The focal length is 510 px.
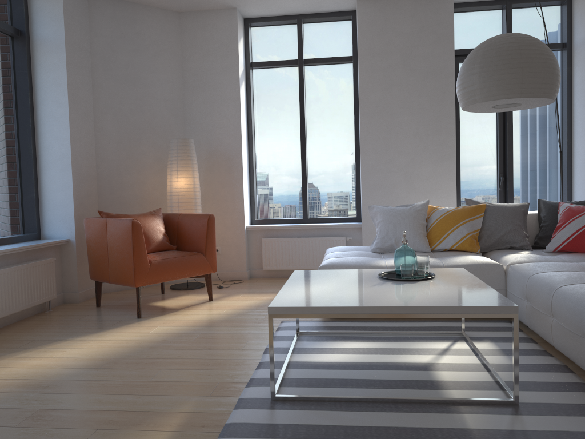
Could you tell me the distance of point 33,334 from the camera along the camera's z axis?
144 inches

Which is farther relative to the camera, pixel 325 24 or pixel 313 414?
pixel 325 24

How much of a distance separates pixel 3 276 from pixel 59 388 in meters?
1.59

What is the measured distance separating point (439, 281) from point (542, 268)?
0.91 metres

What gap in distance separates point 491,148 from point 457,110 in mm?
582

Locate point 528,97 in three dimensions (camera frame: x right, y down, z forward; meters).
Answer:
(1.35, -0.70, 2.91)

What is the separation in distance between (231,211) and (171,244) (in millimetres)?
1051

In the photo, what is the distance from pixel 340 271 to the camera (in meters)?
3.27

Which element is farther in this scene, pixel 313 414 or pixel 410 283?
pixel 410 283

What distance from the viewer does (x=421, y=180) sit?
5411mm

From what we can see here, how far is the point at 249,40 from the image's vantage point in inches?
234

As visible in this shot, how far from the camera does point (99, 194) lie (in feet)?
16.8

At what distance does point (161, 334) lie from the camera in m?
3.55

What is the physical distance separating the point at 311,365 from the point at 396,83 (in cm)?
359

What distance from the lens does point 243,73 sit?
580 centimetres

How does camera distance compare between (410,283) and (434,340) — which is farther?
(434,340)

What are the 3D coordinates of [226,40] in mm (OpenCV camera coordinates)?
(-726, -1965, 5576)

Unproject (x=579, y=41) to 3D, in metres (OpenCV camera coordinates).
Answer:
(3.00, -1.87, 5.31)

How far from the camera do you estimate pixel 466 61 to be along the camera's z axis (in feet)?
10.2

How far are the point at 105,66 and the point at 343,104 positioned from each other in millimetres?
2612

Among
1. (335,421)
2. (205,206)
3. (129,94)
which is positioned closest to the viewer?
(335,421)

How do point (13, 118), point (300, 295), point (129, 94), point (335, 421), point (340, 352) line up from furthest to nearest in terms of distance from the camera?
point (129, 94) > point (13, 118) > point (340, 352) > point (300, 295) > point (335, 421)

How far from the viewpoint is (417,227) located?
4276 mm
